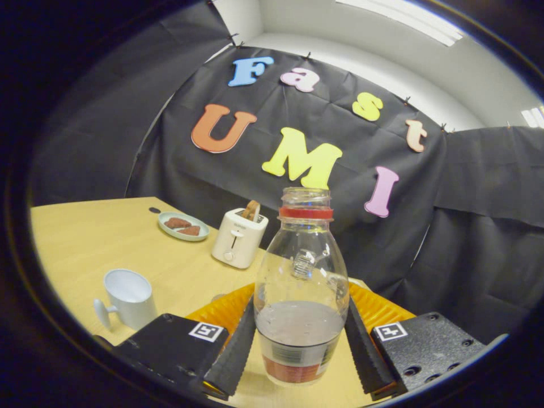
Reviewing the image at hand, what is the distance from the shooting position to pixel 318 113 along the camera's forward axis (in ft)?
2.859

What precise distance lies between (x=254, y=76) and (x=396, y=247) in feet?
4.792

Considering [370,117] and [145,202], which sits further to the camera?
[370,117]

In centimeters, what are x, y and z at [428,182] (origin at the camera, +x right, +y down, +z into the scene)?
(99.6, -17.6, 88.4)

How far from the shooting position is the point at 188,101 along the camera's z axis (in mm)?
839

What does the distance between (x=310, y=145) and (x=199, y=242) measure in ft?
2.307

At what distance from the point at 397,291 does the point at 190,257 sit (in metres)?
1.187

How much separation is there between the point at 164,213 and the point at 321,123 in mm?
876

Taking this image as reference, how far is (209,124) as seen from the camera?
86.0cm

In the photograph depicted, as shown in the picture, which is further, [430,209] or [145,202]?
[430,209]

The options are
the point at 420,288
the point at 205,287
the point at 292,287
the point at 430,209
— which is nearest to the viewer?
the point at 292,287

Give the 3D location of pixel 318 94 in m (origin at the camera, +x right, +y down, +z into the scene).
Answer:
(0.235, -0.732, 0.872)

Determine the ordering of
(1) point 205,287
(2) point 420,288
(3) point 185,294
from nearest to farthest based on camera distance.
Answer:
(3) point 185,294, (1) point 205,287, (2) point 420,288

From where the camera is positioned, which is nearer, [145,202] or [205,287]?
[205,287]

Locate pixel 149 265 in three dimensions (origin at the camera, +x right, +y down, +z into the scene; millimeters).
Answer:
(-271, 144, 316)

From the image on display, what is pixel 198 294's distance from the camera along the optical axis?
0.979ft

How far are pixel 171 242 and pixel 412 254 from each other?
4.090 ft

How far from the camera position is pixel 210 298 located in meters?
0.299

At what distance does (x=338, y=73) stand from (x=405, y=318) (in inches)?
54.52

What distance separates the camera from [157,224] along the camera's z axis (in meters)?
0.552

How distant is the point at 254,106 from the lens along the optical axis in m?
0.869

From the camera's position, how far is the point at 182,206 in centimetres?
84.7

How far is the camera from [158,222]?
1.761 ft
